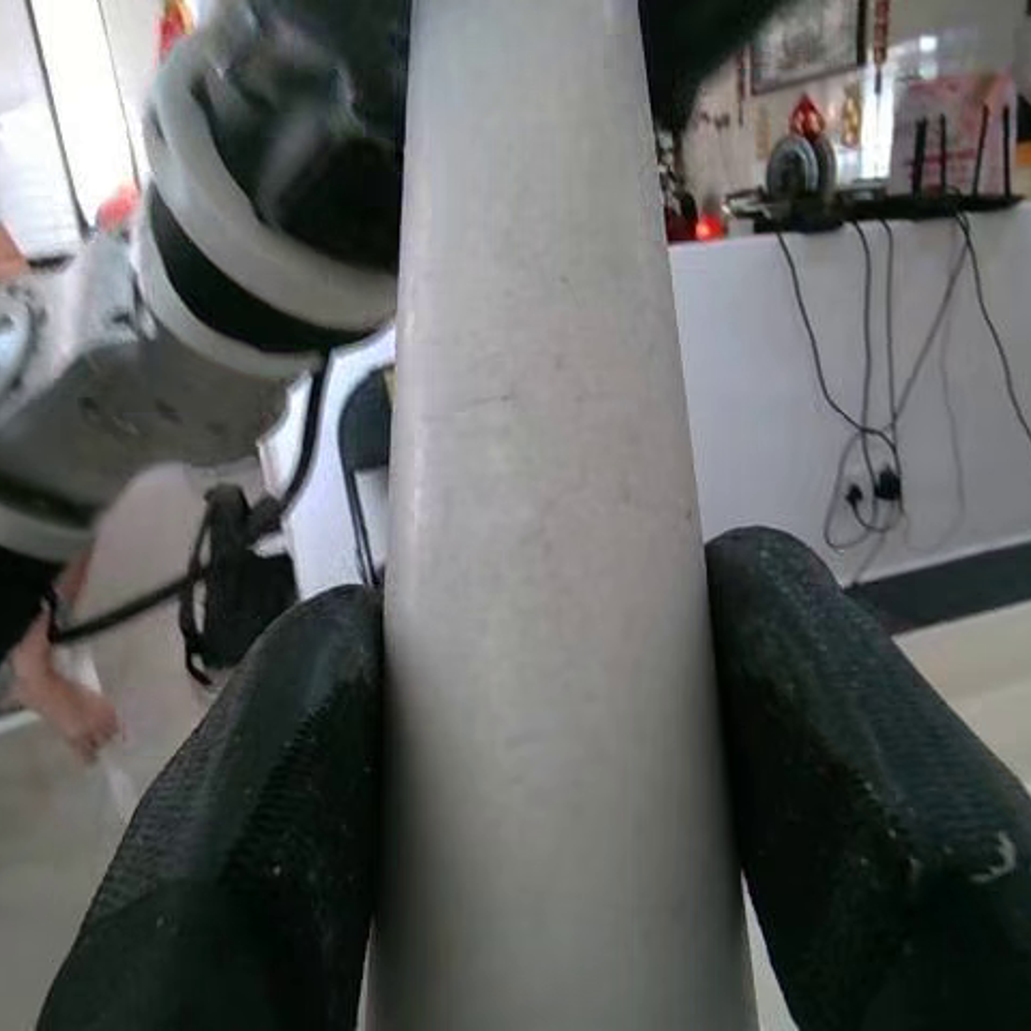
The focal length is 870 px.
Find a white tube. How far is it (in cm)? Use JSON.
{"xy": [563, 870], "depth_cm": 7.0}
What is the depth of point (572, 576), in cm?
7.8
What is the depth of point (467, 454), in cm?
8.5
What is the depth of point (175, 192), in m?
0.16
